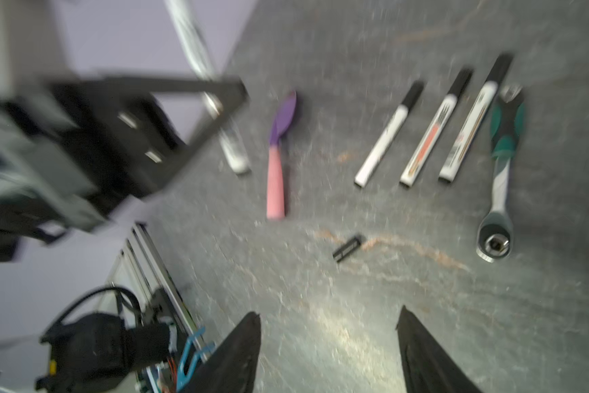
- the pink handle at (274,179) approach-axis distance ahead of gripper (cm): 24.6
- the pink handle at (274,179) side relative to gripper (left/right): left
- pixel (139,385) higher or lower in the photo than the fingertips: lower
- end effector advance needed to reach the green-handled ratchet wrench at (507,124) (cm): 15.5
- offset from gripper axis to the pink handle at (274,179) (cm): 7.9 to the left / 4.1 down
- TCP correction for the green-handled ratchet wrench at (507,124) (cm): 16.5 to the right / 4.9 up
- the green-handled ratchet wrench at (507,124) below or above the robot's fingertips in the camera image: above
